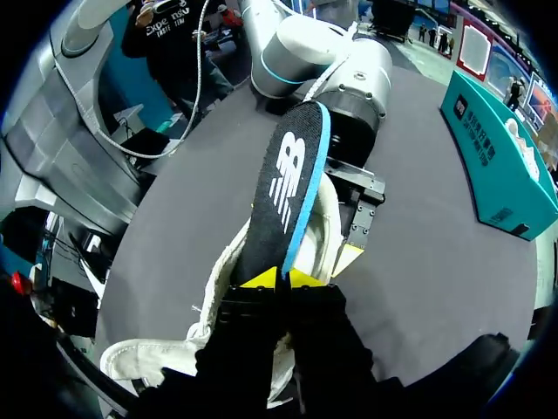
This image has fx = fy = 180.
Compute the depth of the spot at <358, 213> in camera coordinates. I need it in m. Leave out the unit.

0.18

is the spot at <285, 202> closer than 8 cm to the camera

no

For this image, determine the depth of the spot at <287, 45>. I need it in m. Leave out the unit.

0.19

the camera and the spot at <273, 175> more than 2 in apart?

yes

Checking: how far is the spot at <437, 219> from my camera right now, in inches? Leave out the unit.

8

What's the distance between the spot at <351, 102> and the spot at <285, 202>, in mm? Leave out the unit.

100

